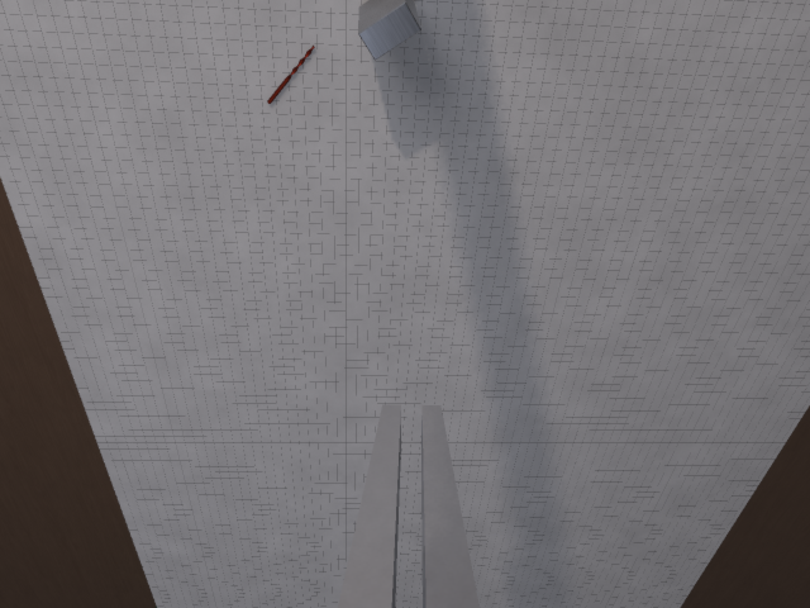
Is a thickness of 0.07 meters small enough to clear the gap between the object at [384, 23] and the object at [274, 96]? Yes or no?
No
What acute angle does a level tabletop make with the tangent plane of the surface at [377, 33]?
0°
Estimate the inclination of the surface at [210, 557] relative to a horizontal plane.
0°
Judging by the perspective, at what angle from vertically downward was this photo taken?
38°
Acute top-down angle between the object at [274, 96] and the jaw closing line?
47°
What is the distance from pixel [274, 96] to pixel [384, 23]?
0.14 meters
